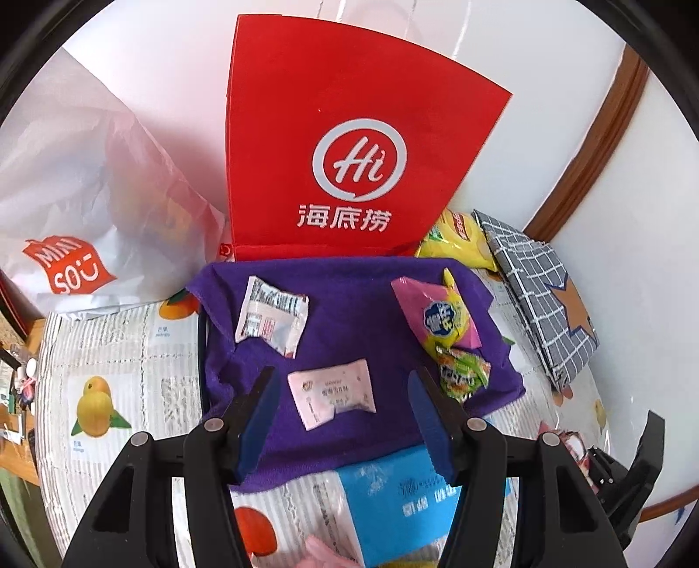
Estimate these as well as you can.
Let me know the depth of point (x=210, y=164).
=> About 26.9 cm.
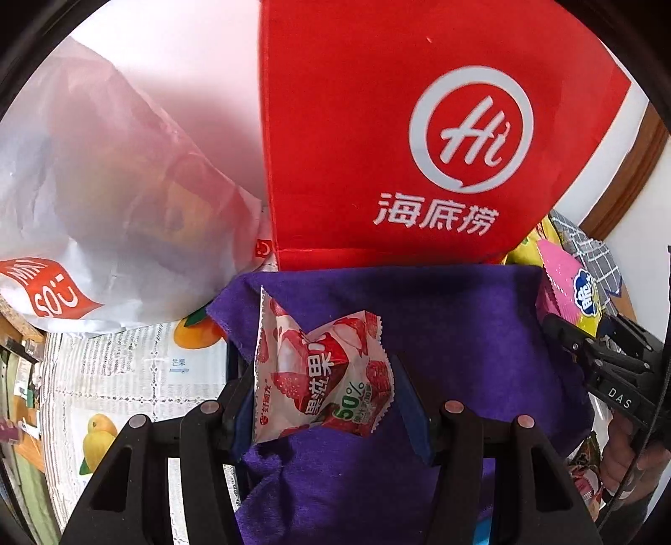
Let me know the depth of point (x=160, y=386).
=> About 16.0 cm.
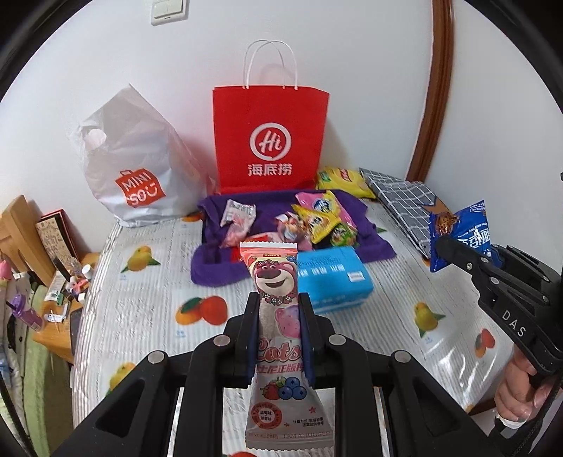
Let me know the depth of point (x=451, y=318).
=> About 29.3 cm.
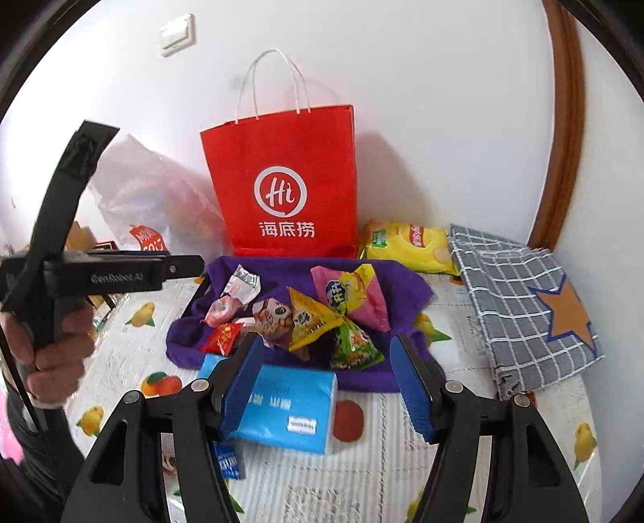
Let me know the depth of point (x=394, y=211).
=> About 47.7 cm.
